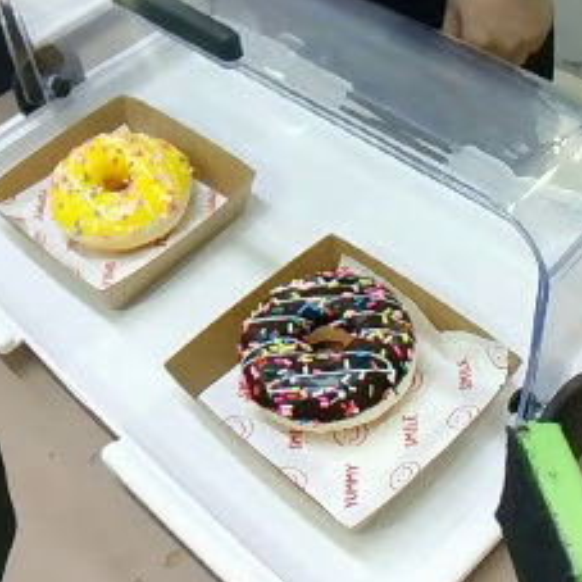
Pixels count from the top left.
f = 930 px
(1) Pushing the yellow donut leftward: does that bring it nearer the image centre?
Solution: no
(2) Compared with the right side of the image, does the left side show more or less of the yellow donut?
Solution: more
